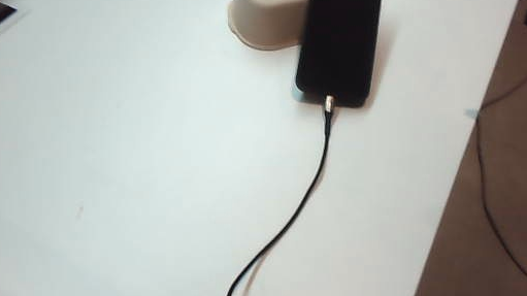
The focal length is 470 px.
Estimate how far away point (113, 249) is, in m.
0.410
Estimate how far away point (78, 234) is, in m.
0.418
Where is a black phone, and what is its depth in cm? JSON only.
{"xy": [338, 40], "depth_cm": 51.4}
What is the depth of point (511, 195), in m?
1.272
